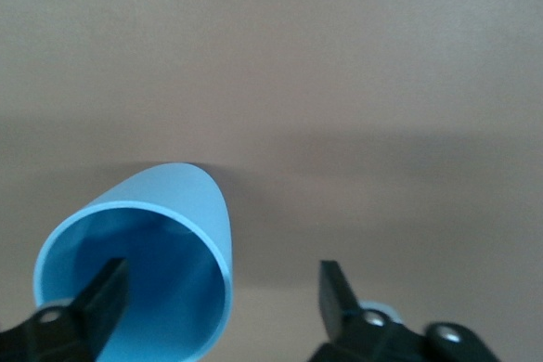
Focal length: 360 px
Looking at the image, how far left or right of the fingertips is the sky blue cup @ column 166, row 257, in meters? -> left 0.041
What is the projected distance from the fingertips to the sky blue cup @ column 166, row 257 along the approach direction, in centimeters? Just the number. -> 5.7
